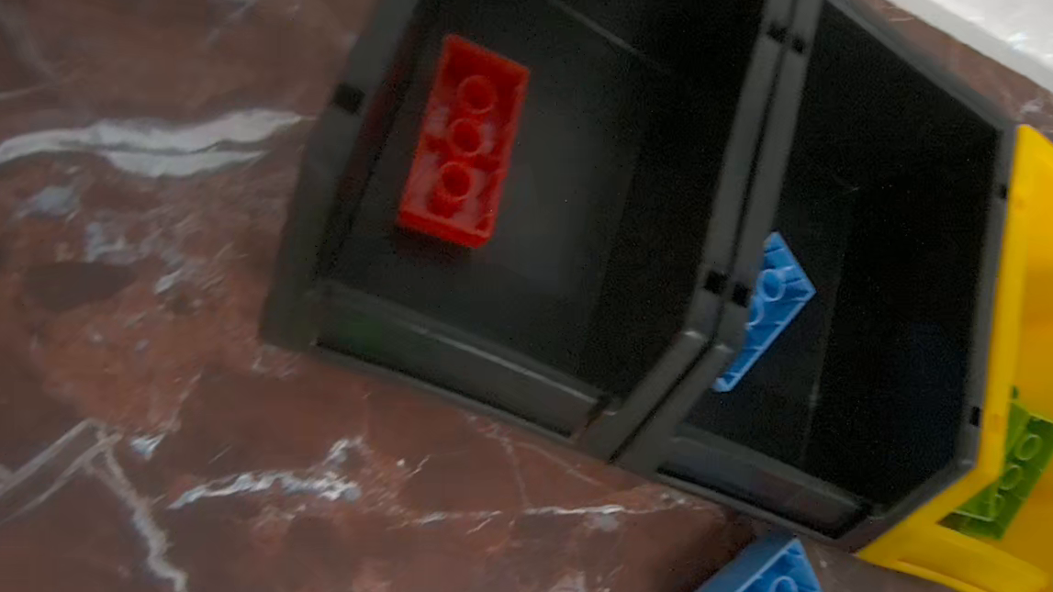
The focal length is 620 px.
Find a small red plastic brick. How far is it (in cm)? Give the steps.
Pixel: (450, 202)
Endpoints: (441, 237), (490, 51)
Span in the image = √((490 − 441)² + (237 − 51)²) = 192 px
Actual span ≈ 6.7 cm
Distance = focal length × actual span / span in the image = 620 × 6.7 / 192 = 21.6 cm
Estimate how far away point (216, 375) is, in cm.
20.3
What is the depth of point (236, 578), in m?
0.20
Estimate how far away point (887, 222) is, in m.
0.30
